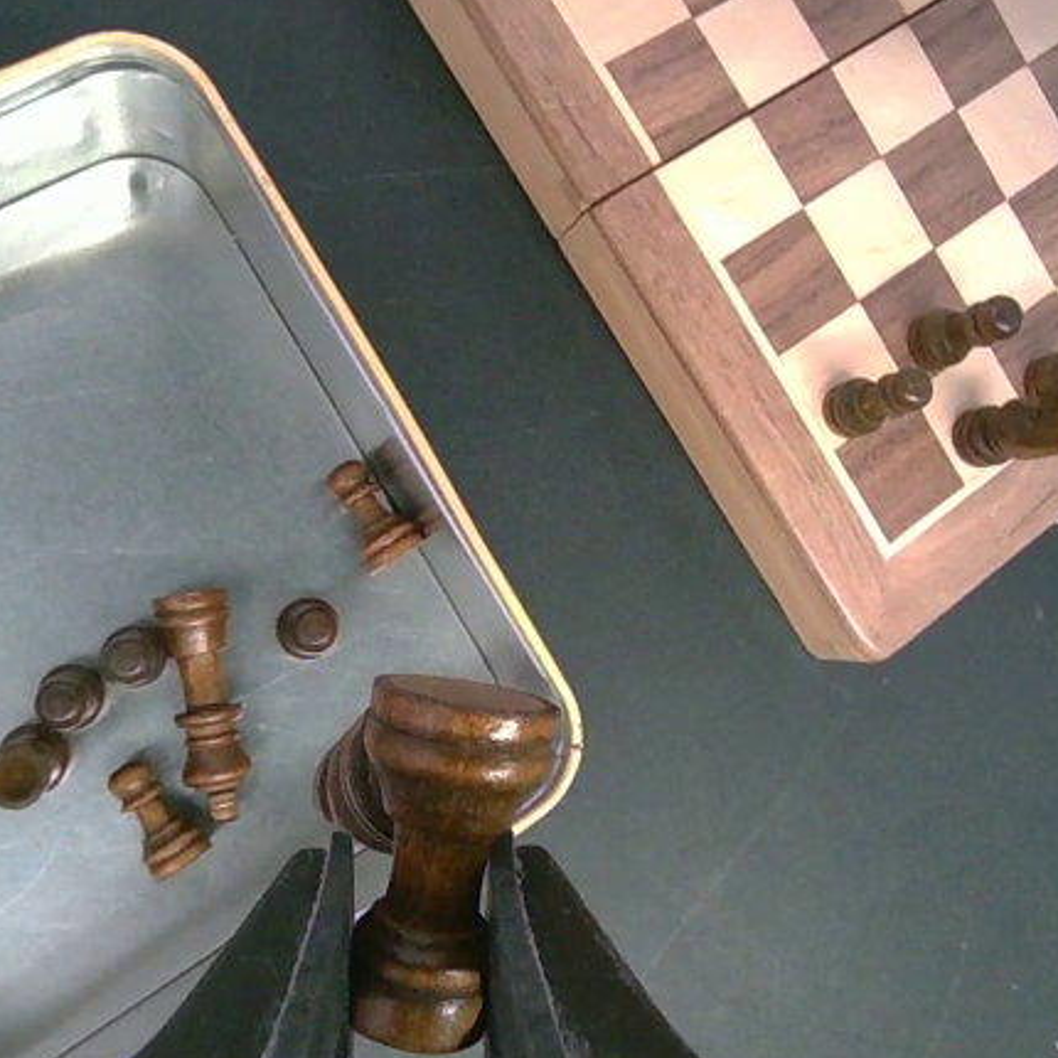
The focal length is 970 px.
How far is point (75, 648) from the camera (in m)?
0.231
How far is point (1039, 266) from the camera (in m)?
0.277
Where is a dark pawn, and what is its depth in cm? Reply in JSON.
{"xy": [859, 407], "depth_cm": 24.7}
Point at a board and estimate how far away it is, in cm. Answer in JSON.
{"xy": [1007, 143], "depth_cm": 27.6}
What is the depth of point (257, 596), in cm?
24.1
